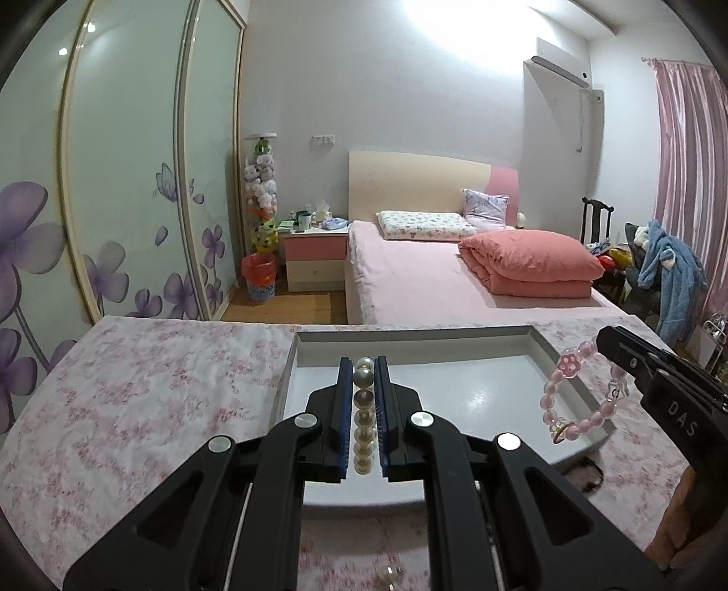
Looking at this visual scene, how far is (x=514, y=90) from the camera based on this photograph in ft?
5.724

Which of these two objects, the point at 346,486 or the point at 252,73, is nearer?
the point at 346,486

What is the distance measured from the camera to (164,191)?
1026mm

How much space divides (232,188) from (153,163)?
1.002 metres

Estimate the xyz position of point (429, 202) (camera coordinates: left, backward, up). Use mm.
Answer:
(-527, -2104, 737)

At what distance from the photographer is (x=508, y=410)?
0.259m

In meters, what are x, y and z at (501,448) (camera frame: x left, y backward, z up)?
(-0.037, -0.060, -0.041)

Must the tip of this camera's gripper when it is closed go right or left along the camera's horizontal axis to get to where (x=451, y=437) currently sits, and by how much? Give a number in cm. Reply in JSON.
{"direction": "right", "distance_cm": 2.4}

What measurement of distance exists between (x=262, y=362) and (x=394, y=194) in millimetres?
1978

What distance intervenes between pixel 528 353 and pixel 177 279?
1493 mm

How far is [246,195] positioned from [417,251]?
4.230ft

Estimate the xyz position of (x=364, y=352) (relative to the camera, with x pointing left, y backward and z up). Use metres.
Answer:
(-0.001, -0.332, -0.068)

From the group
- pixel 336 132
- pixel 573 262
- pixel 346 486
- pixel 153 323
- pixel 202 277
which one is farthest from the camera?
pixel 336 132

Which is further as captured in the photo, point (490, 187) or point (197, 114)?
point (490, 187)

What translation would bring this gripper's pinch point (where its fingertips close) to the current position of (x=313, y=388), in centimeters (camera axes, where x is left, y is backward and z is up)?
(5.3, -15.9, -6.5)

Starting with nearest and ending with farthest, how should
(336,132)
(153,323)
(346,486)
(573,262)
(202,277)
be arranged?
(346,486)
(153,323)
(573,262)
(202,277)
(336,132)

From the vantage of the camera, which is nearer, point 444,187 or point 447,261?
point 447,261

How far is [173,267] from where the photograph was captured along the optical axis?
117.3 cm

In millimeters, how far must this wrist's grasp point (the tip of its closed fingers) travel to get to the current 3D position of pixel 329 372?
193

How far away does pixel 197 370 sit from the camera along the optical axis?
0.974ft

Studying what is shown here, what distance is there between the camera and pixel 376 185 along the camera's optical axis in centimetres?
203.2

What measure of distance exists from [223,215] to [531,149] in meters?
2.670

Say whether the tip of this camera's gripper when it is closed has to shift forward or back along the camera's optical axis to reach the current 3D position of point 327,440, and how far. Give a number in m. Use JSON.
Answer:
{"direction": "back", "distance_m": 0.058}

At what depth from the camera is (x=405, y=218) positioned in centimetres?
191.5

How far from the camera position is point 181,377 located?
28.2 cm

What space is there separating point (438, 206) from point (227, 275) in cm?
171.4

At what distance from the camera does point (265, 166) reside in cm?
176.7
